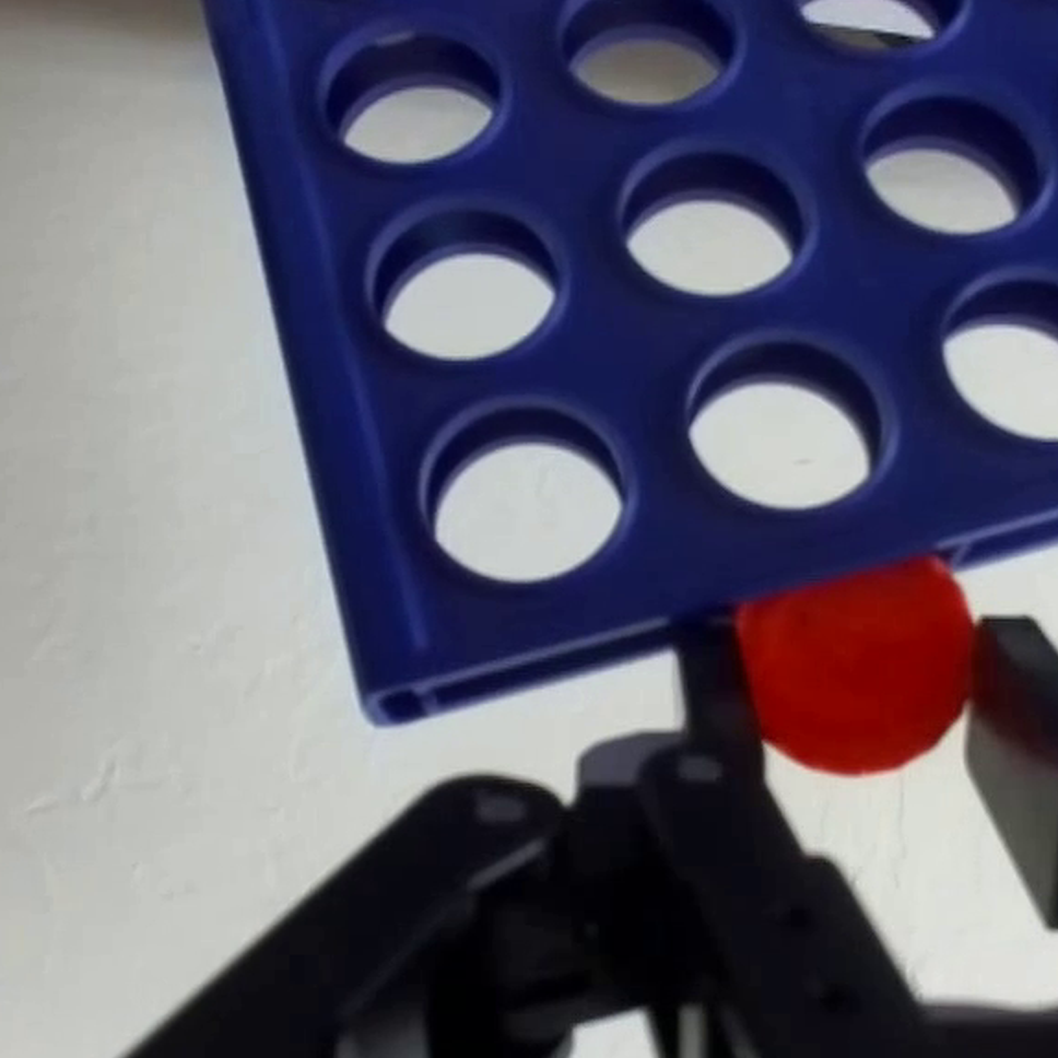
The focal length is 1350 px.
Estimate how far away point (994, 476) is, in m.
0.165
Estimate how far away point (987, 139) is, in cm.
19.0
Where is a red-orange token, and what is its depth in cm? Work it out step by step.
Pixel: (856, 644)
Endpoints: (841, 580), (889, 767)
Apparent size = sqrt((889 - 841)^2 + (767 - 580)^2) = 193 px
Physical size ≈ 2.2 cm
Depth = focal length * physical size / apparent size = 1350 * 2.2 / 193 = 15.4 cm
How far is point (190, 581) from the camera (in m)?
0.321
